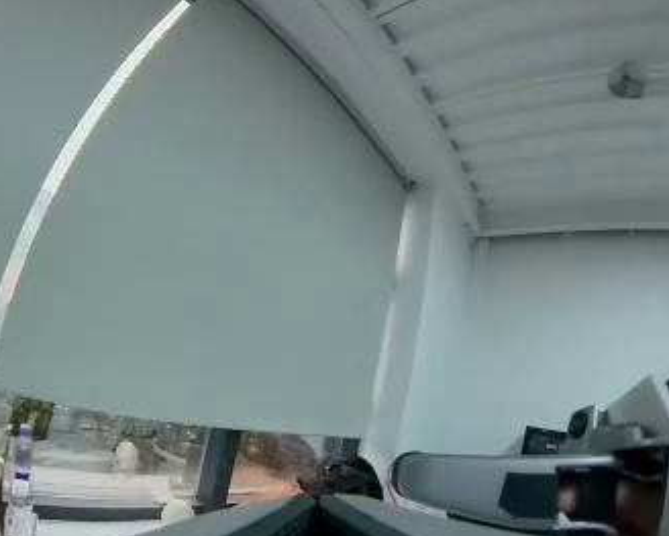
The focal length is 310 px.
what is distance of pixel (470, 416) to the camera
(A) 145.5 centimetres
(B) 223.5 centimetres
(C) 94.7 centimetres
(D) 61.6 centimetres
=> (B) 223.5 centimetres
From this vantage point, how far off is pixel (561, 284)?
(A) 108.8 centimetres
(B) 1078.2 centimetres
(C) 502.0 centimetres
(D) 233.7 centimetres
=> (D) 233.7 centimetres
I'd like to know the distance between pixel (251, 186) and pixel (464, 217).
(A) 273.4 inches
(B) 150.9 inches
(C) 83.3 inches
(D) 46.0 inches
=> (C) 83.3 inches
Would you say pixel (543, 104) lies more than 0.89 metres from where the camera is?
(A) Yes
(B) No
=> (A) Yes
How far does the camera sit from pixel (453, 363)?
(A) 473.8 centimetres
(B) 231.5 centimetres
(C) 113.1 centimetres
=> (B) 231.5 centimetres
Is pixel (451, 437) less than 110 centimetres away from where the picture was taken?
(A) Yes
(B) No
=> (B) No
